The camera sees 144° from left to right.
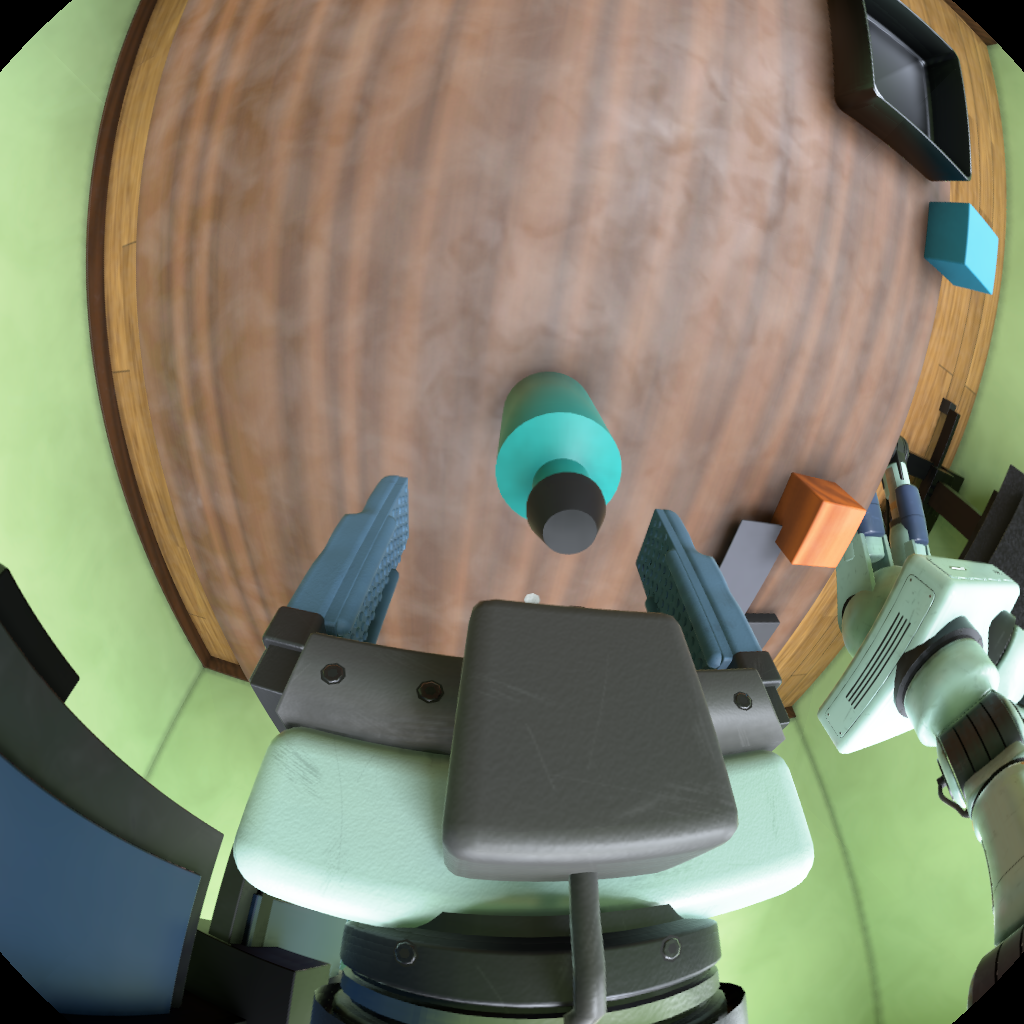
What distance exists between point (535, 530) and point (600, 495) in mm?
28

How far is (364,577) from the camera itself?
0.10 metres

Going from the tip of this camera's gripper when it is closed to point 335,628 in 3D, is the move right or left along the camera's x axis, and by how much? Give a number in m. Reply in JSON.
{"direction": "left", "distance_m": 0.048}

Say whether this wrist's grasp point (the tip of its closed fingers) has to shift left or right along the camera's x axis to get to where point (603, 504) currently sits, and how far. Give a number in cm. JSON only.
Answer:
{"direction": "right", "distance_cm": 2.9}

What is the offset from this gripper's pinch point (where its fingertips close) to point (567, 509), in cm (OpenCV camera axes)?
(1.3, -0.5, -1.5)

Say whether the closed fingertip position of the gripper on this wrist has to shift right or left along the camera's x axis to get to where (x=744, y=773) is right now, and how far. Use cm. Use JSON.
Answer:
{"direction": "right", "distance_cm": 3.3}

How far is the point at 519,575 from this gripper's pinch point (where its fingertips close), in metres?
0.19

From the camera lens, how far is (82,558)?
87.3 cm

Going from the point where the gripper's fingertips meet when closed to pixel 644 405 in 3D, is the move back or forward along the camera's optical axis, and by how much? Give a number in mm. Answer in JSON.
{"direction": "forward", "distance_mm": 105}

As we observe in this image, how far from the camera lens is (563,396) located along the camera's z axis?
0.20 m

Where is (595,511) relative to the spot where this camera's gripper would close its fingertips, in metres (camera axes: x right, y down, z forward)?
(0.024, -0.004, -0.011)

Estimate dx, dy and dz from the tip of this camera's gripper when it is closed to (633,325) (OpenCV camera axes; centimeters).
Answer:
(7.1, -12.4, 7.6)

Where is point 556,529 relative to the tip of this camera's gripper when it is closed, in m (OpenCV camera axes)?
(0.009, 0.002, -0.011)

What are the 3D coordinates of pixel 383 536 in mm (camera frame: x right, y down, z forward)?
(-38, 7, 117)

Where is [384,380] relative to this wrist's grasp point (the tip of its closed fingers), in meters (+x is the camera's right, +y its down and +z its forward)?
(-0.093, -0.093, 0.099)

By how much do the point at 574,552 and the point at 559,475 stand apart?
30 millimetres

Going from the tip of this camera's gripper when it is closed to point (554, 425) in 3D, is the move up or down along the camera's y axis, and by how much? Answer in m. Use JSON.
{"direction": "up", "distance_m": 0.042}

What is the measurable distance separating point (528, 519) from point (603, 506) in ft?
0.10

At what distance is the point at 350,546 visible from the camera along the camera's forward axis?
0.11 m

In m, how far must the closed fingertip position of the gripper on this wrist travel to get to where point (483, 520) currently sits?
0.16
